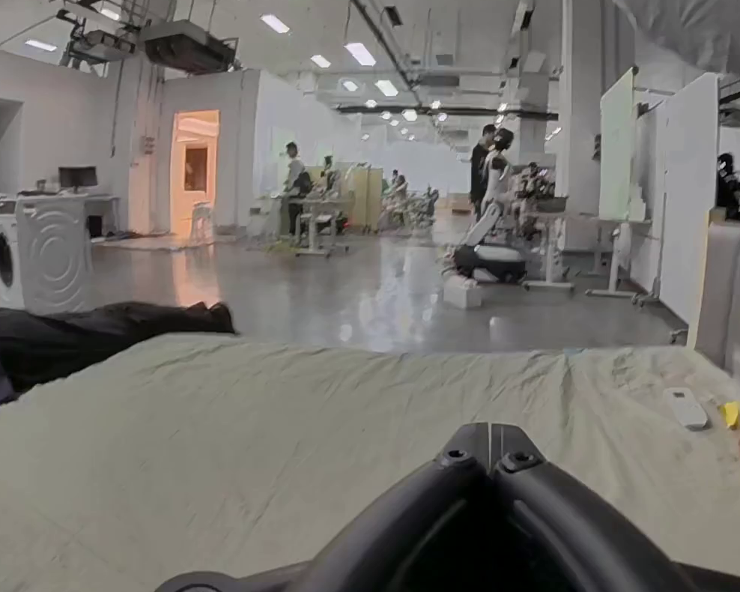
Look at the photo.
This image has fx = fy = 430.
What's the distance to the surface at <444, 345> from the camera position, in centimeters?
I'd estimate 249 centimeters.
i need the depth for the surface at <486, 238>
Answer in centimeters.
It's 419 centimeters away.
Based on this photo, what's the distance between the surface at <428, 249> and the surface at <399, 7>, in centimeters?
approx 466 centimeters
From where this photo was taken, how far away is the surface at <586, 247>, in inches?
Depth: 193 inches.
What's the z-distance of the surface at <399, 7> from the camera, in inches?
260 inches or so.
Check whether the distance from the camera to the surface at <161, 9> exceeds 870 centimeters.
no
